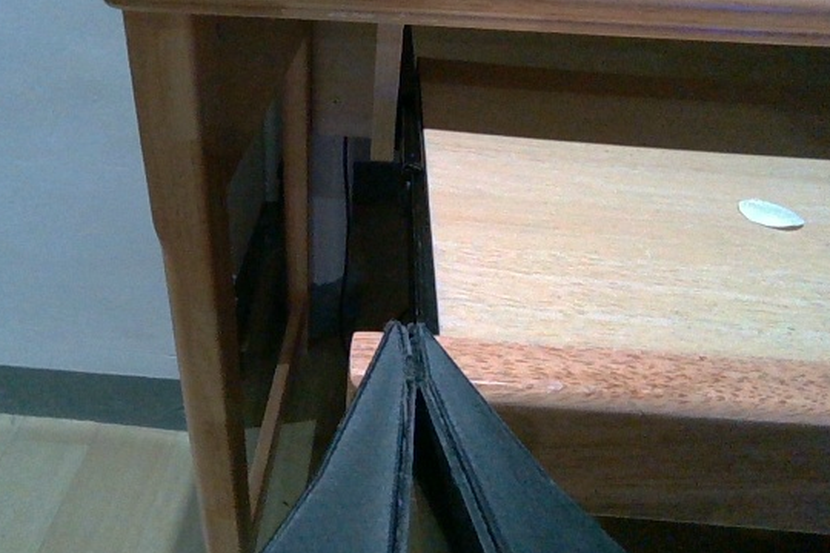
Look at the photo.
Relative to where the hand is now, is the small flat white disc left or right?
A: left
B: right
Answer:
B
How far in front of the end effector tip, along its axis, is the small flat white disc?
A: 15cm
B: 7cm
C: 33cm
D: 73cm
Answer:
A
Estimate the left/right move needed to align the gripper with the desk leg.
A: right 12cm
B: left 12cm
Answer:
B
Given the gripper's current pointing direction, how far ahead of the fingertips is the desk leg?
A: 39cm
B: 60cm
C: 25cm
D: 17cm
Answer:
C
